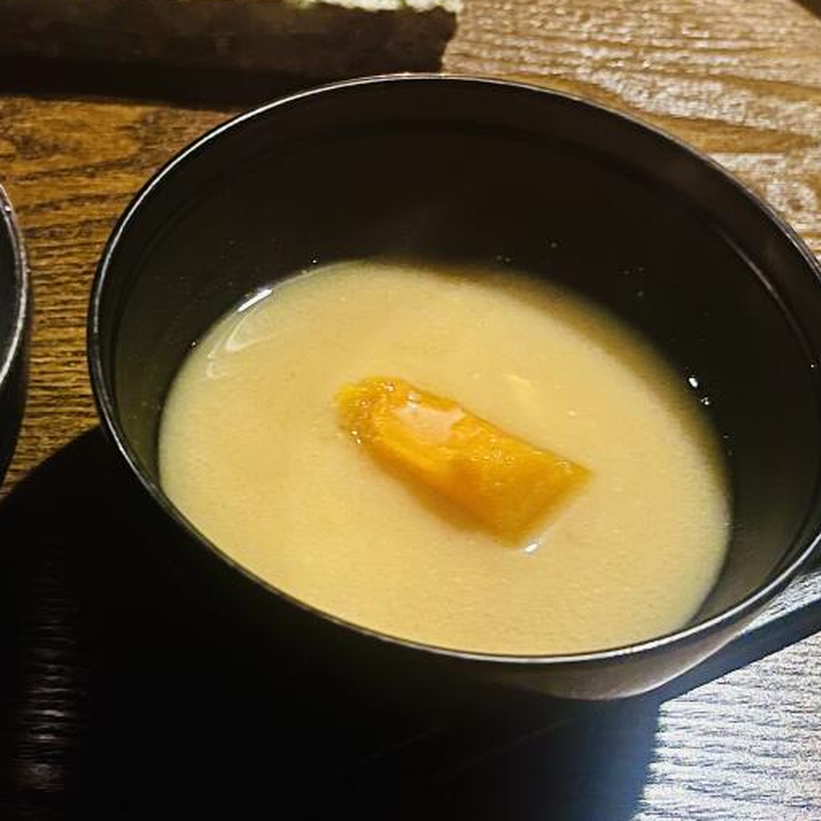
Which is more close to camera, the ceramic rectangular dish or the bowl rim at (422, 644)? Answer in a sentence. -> The bowl rim is closer to the camera.
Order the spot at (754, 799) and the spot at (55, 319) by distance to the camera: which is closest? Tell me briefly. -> The spot at (754, 799), it seems.
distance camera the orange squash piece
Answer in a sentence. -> Its depth is about 0.28 m.
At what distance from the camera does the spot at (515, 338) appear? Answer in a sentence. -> That's 0.30 m.
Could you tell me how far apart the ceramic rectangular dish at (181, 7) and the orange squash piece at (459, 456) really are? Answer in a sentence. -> The distance is about 0.12 m.
